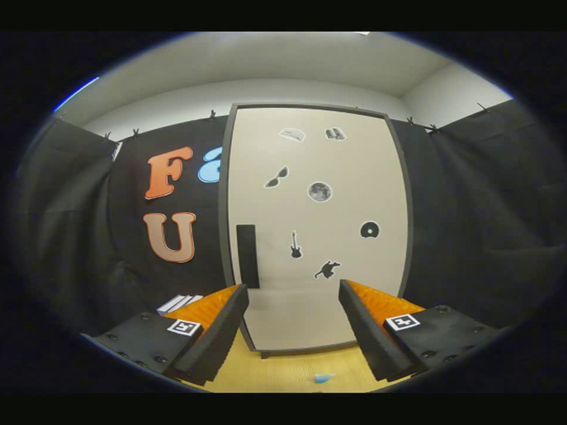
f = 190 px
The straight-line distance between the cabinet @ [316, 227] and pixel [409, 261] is 24 cm.
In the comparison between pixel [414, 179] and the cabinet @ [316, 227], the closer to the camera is the cabinet @ [316, 227].
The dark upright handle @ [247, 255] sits 33 cm from the camera.
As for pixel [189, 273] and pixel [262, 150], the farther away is pixel [189, 273].
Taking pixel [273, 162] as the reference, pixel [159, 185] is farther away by 50 cm.
